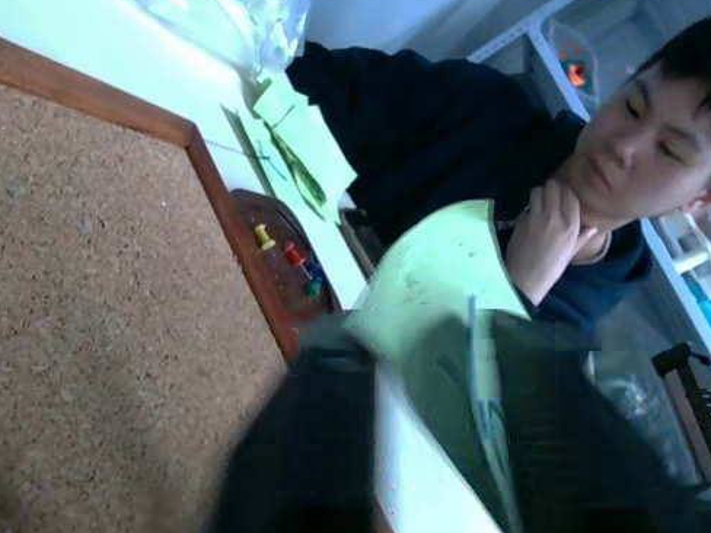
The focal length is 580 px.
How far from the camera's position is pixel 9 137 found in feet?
0.567

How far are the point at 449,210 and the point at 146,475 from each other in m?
0.107

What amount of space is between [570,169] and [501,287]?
641 mm

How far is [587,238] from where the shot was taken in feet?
2.398

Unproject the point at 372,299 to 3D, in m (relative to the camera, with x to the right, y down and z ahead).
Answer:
(0.003, 0.006, 0.107)

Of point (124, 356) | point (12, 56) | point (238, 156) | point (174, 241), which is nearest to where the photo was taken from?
point (124, 356)

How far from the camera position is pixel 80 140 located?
0.674 ft

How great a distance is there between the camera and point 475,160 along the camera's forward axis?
75.3 centimetres

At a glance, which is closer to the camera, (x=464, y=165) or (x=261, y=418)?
(x=261, y=418)

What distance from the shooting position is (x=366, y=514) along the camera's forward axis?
0.063 meters

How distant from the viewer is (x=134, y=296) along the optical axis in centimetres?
18.9

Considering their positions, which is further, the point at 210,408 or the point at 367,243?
the point at 367,243

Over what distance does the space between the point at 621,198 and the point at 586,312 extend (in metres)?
0.189

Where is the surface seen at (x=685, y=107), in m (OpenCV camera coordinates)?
(0.348, -0.168, 0.596)

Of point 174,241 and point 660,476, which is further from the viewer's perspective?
point 174,241

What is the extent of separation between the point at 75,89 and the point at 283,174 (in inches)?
9.33

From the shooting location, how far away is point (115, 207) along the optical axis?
0.669 ft

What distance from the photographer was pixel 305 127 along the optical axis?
1.610 feet

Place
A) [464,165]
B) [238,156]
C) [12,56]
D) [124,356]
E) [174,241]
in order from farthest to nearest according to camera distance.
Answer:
[464,165], [238,156], [174,241], [12,56], [124,356]

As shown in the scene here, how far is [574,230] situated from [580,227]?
0.232ft

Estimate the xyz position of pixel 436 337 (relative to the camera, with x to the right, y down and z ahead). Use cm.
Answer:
(1.4, 1.3, 10.1)

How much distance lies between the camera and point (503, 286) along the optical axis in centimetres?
11.9

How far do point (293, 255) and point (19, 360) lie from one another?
0.699 feet
